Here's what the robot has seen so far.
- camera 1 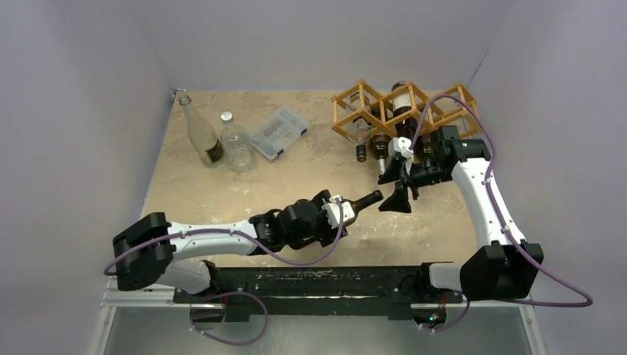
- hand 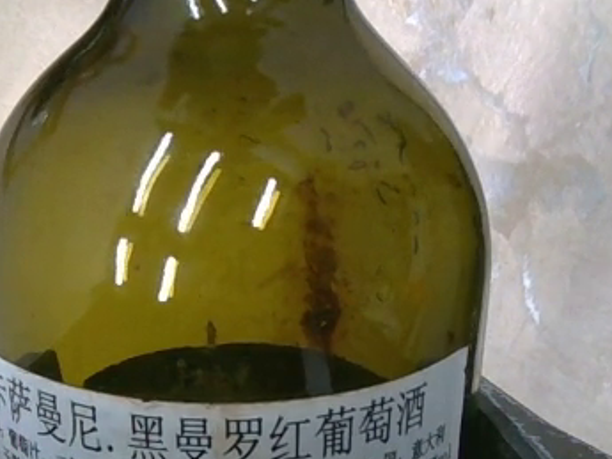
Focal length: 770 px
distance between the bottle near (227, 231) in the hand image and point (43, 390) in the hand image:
28mm.
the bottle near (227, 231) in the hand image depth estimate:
81mm.
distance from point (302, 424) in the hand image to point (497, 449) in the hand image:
37mm.
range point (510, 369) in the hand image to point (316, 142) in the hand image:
182mm.
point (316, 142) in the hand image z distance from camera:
85mm.
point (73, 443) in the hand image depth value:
84mm.
